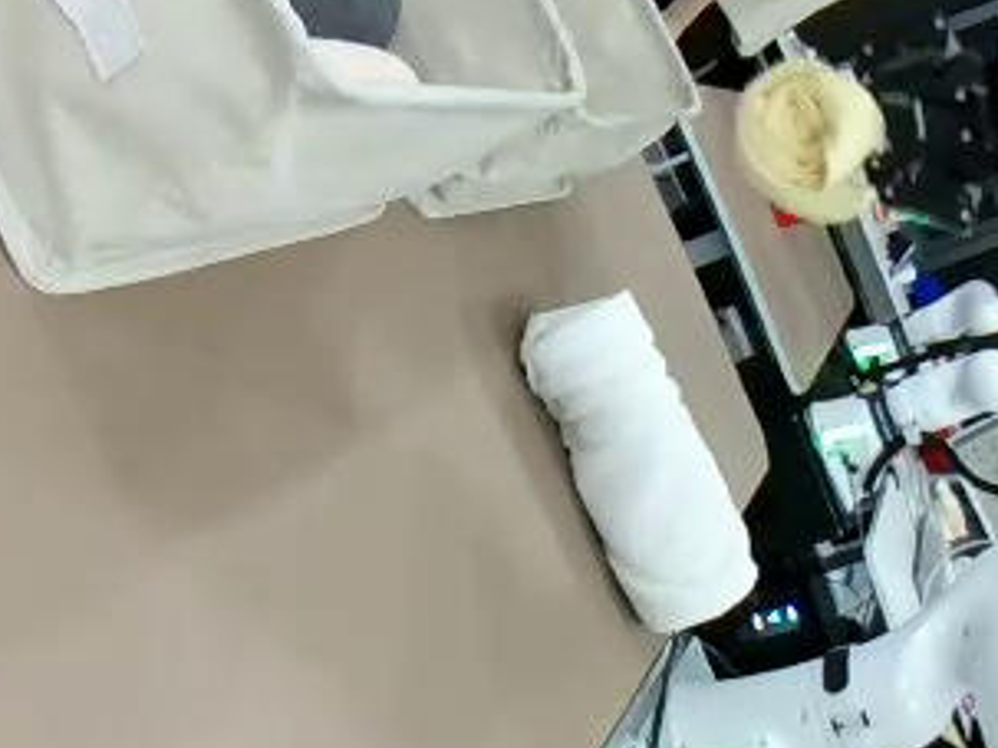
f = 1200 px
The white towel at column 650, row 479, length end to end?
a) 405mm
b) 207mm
b
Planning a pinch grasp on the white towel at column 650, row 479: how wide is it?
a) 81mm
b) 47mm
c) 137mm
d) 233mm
a
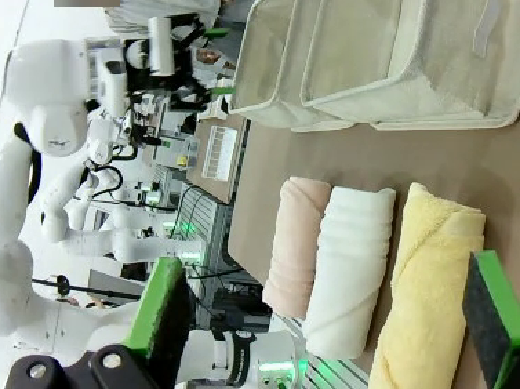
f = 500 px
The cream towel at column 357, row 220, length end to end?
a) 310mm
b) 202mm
b
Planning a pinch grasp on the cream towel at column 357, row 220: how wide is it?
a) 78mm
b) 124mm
a
